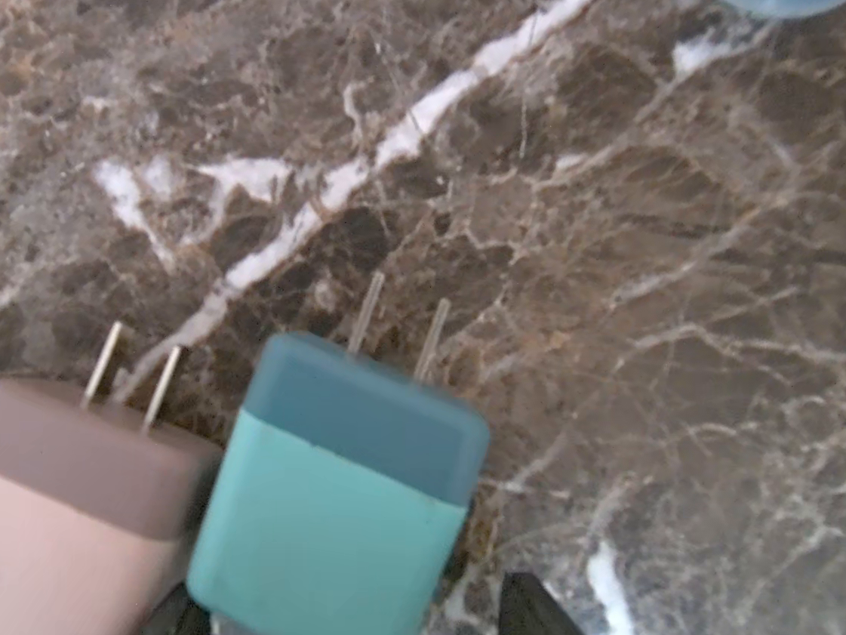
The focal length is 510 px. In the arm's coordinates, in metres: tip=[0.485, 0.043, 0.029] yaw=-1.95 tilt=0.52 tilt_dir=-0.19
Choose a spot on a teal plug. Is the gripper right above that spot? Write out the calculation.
Teal plug: at (354, 452)
Where the gripper would land: (350, 604)
Error right in the picture ≈ 0.002 m
Error up in the picture ≈ 0.029 m
Picture right, in the arm's axes = (cos(yaw), sin(yaw)) = (cos(-1.95), sin(-1.95)) = (-0.370, -0.929)
Picture up, in the arm's axes = (-sin(yaw), cos(yaw)) = (0.929, -0.370)
Move = error right × picture right + error up × picture up = 0.002 × (-0.370, -0.929) + 0.029 × (0.929, -0.370) = (0.026, -0.013) m
New position = tip + move = (0.485, 0.043) + (0.026, -0.013) = (0.511, 0.030) m
Length of the move = √(0.026² + (-0.013)²) = 0.029 m
Lined up (within 0.02 m)? 0.029 ≥ 0.02, so no
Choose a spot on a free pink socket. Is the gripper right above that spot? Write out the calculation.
Free pink socket: at (52, 553)
Where the gripper would land: (350, 604)
Error right in the picture ≈ -0.048 m
Error up in the picture ≈ 0.013 m
Picture right, in the arm's axes = (cos(yaw), sin(yaw)) = (cos(-1.95), sin(-1.95)) = (-0.370, -0.929)
Picture up, in the arm's axes = (-sin(yaw), cos(yaw)) = (0.929, -0.370)
Move = error right × picture right + error up × picture up = -0.048 × (-0.370, -0.929) + 0.013 × (0.929, -0.370) = (0.030, 0.040) m
New position = tip + move = (0.485, 0.043) + (0.030, 0.040) = (0.515, 0.083) m
Length of the move = √(0.030² + 0.040²) = 0.050 m
Lined up (within 0.02 m)? 0.050 ≥ 0.02, so no
